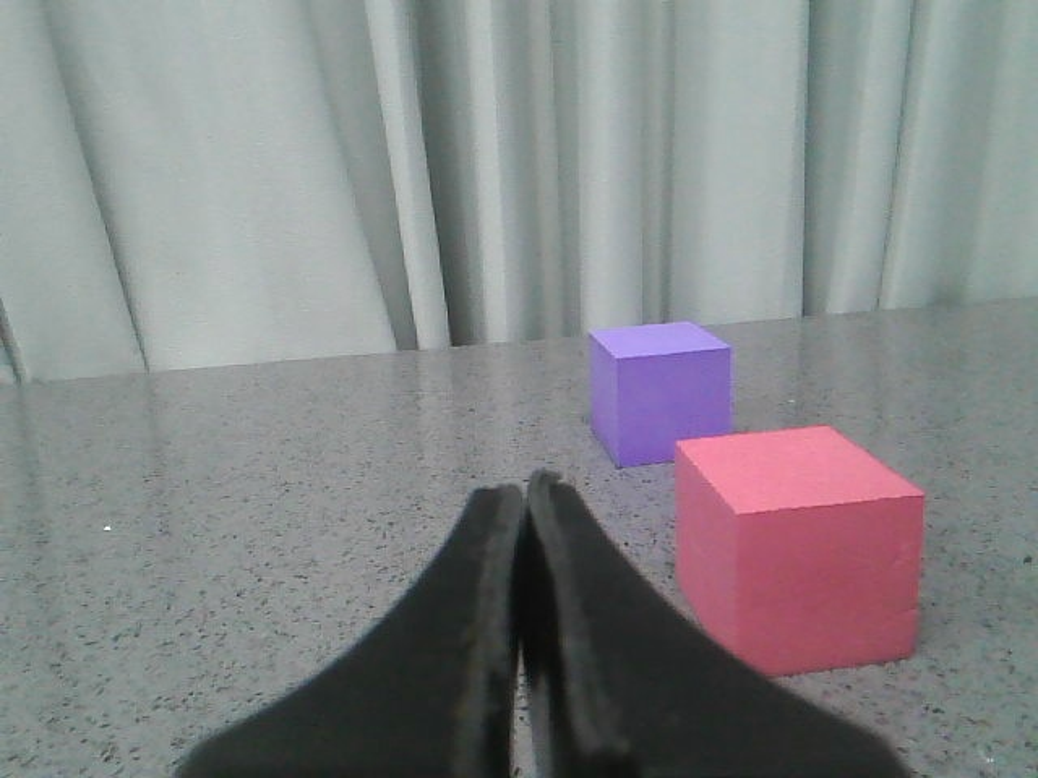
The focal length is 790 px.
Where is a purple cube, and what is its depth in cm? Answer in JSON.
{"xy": [660, 376], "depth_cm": 40.0}
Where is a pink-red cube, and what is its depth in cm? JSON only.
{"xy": [798, 527], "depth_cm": 23.9}
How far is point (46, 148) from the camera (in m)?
0.581
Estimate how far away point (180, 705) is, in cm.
25.6
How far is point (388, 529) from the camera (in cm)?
36.2
